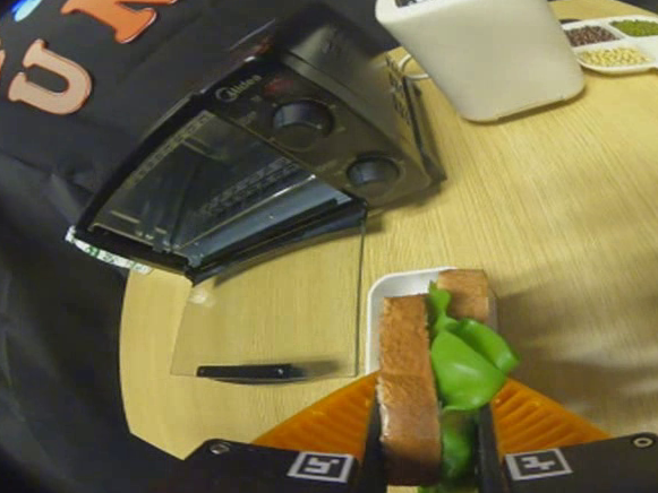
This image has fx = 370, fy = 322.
What's farther from the viewpoint: the white tray at x=393, y=284 or the dark handle at x=251, y=373? Answer: the dark handle
Are the camera and the white toaster at x=481, y=41 more than 40 centimetres apart? (yes/no) Answer: no
From where the camera is, is the sandwich at x=436, y=371 the more distant one compared to the white divided dish at x=641, y=43? (yes/no) Answer: no
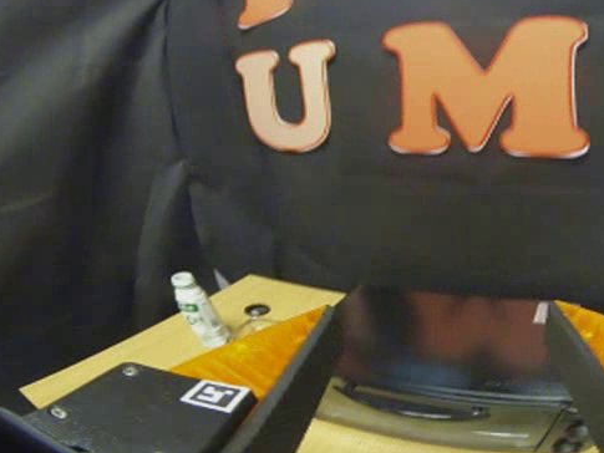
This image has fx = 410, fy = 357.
What's farther from the viewpoint: the point at x=519, y=117 or the point at x=182, y=88? Answer: the point at x=182, y=88
Are the camera and the point at x=473, y=11 more than 120 centimetres apart? (yes/no) Answer: no
From where the camera is, is the point at x=326, y=167 the more distant one compared to the point at x=475, y=113? (yes/no) Answer: yes
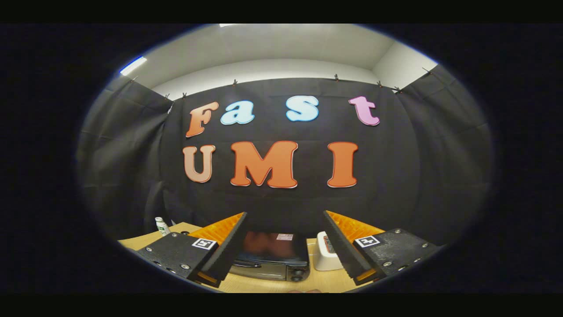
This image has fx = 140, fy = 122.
Are the camera and the point at x=235, y=74 more than 300 centimetres apart? (yes/no) Answer: no
From where the camera is, is the point at x=196, y=239 the more distant one compared to the point at x=353, y=105? (yes/no) Answer: no
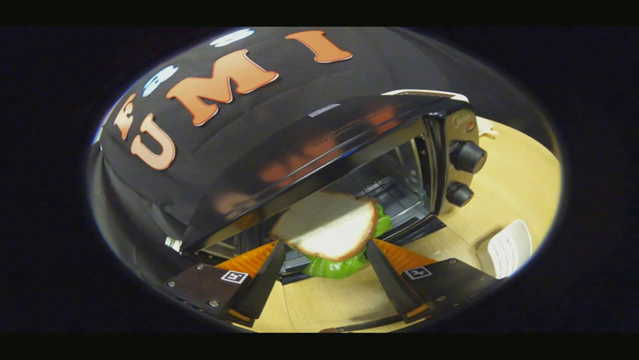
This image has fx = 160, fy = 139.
Are the camera and the point at x=358, y=295 more than 8 centimetres apart? (yes/no) Answer: yes
From where the camera is, is the point at x=331, y=288 the more distant one compared to the point at x=443, y=186? (yes/no) Answer: yes
